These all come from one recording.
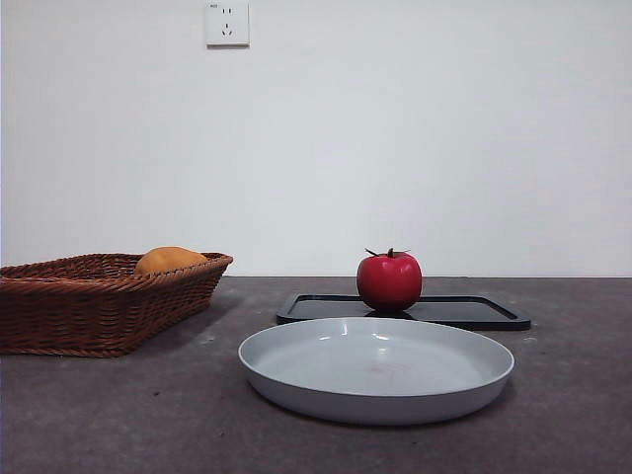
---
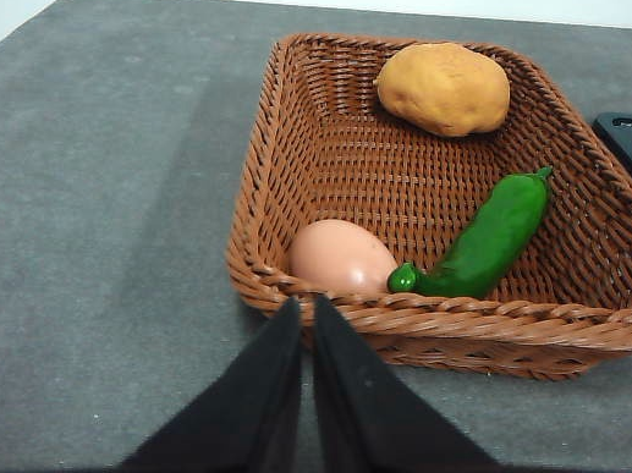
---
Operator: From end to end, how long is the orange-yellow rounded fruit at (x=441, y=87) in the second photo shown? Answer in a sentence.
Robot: Measured along its longest side, the orange-yellow rounded fruit at (x=441, y=87) in the second photo shown is about 9.2 cm.
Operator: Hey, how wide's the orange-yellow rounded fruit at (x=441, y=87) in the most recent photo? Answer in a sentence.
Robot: From the image, the width of the orange-yellow rounded fruit at (x=441, y=87) in the most recent photo is estimated at 6.4 cm.
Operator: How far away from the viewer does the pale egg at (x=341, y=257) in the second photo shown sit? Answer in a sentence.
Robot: The estimated depth of the pale egg at (x=341, y=257) in the second photo shown from the camera is 24.4 cm.
